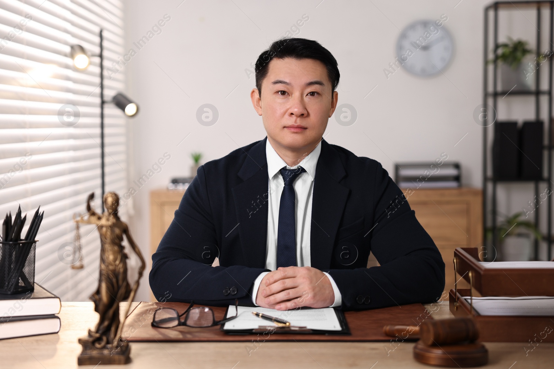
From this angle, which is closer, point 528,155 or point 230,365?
point 230,365

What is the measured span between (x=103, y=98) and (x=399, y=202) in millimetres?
2203

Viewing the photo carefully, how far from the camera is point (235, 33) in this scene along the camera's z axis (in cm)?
384

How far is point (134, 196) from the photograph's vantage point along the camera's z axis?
13.0ft

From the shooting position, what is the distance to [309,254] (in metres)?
1.71

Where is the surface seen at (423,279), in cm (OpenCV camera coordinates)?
(42, 27, 137)

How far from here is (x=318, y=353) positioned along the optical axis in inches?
36.7

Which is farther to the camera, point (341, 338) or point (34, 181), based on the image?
point (34, 181)

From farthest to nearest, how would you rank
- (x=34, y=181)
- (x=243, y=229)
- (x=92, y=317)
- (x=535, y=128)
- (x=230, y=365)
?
(x=535, y=128) > (x=34, y=181) > (x=243, y=229) > (x=92, y=317) > (x=230, y=365)

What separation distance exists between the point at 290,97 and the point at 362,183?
42cm

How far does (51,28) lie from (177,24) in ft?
4.78

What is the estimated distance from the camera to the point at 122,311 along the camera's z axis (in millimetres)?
1229

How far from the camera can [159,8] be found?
382 cm

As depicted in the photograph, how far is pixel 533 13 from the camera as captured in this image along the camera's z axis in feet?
12.3

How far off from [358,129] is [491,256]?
4.64 feet

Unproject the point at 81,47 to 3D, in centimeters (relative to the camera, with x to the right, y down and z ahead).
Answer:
(-103, -72, 250)

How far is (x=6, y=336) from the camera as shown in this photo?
3.44 ft

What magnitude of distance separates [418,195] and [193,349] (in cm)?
280

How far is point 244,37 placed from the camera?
12.6 ft

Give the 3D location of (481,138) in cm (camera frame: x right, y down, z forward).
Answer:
(167, -38, 387)

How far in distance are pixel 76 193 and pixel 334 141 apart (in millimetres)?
2015

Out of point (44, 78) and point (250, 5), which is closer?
point (44, 78)

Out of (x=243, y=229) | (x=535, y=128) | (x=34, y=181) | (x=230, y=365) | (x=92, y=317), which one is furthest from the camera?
(x=535, y=128)
